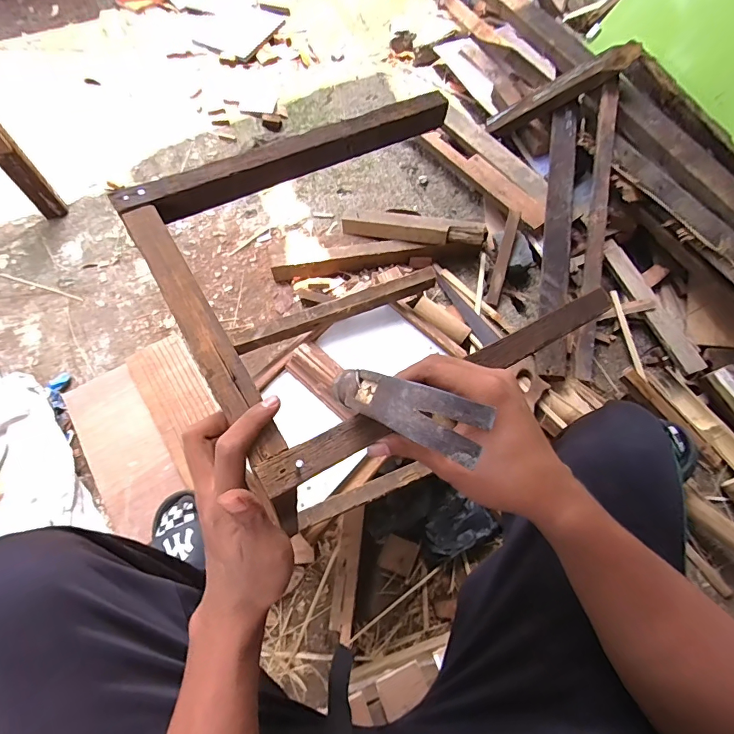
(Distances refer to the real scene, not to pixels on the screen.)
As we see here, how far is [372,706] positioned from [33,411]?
861mm

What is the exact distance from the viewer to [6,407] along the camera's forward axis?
89.1 centimetres

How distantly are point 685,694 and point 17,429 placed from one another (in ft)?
3.59

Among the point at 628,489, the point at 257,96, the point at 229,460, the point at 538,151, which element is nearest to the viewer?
the point at 229,460

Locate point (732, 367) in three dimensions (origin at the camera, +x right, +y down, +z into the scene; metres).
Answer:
(0.770, 0.002, 0.896)

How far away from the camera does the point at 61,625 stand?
1.059ft

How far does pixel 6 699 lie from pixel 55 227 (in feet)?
3.86

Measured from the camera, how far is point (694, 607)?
0.28 metres

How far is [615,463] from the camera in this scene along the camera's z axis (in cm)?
36.7

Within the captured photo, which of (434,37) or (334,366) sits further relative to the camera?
(434,37)

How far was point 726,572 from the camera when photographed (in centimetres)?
82.7

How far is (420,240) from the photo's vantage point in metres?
1.03

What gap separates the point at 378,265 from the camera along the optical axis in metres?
1.06

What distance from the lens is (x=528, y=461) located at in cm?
27.0

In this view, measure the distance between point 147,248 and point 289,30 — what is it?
63.45 inches

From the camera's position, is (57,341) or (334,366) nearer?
(334,366)

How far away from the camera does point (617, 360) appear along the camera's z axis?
0.97 metres

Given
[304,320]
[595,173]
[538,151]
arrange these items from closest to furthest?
[304,320]
[595,173]
[538,151]

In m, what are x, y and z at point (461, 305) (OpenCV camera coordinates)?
(0.223, -0.146, 1.009)

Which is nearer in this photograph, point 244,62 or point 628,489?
point 628,489

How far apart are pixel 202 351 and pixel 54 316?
95.5 cm

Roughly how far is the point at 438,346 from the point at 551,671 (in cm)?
42.5

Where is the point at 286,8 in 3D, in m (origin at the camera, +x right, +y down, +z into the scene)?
(-0.300, -1.328, 1.574)
